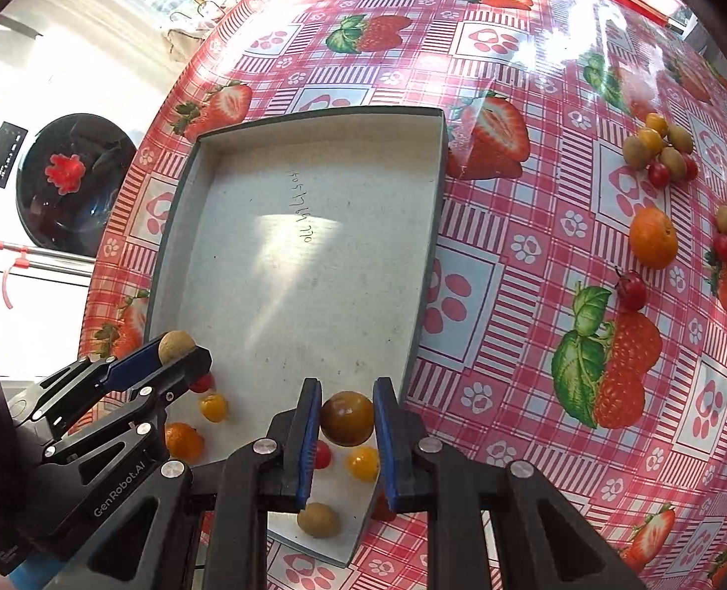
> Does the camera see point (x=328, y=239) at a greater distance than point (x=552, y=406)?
yes
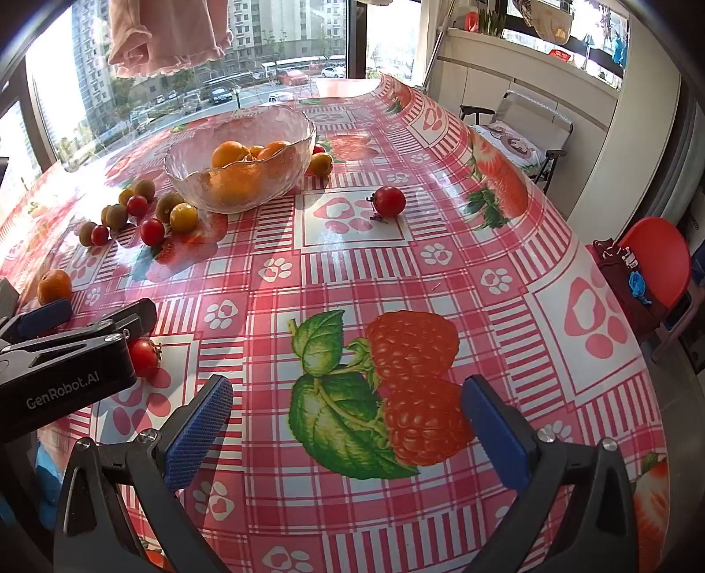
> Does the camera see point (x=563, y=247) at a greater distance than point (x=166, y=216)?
no
